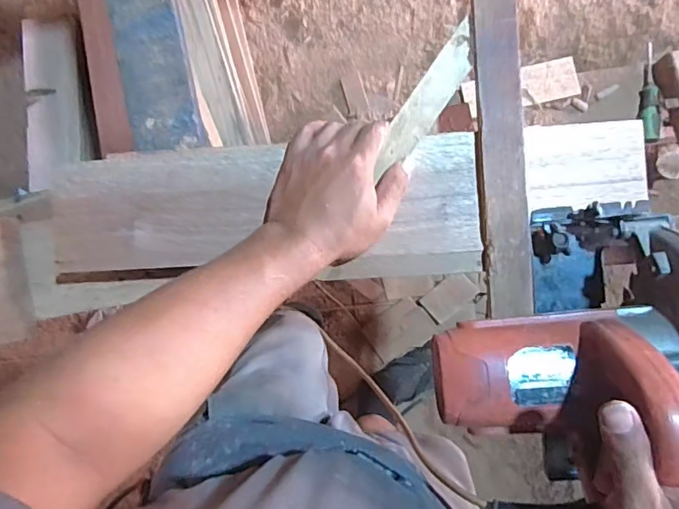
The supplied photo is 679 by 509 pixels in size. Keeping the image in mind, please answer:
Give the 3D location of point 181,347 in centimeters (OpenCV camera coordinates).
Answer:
(-10.8, 6.4, 35.4)

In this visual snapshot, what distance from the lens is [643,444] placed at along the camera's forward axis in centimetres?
30.8

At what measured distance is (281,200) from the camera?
1.537 ft

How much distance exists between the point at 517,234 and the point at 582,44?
1.035 meters

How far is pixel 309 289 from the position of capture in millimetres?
1409

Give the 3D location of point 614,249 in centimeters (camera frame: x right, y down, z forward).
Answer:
(25.6, -0.5, 48.3)

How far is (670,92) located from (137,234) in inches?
38.45

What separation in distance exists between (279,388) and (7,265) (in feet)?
1.055

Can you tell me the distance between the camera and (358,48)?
4.319ft

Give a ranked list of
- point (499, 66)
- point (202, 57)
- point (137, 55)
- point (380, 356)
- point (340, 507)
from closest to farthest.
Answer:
point (340, 507) < point (499, 66) < point (137, 55) < point (202, 57) < point (380, 356)

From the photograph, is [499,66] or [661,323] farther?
[499,66]

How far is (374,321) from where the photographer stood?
136.0cm

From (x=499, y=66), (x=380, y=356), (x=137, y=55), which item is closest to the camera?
(x=499, y=66)

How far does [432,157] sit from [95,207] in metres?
0.327

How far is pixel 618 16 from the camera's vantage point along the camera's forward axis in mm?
1269

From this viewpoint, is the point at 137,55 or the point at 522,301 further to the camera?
the point at 137,55

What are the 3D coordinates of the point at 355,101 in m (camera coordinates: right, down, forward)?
(0.041, -0.392, 1.326)

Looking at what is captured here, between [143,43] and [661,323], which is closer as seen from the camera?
[661,323]

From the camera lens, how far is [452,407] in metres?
0.397

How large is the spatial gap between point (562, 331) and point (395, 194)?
17.9 centimetres

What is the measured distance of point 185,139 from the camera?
1.948 ft

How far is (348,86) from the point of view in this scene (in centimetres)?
133.2

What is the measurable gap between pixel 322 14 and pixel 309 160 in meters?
0.998
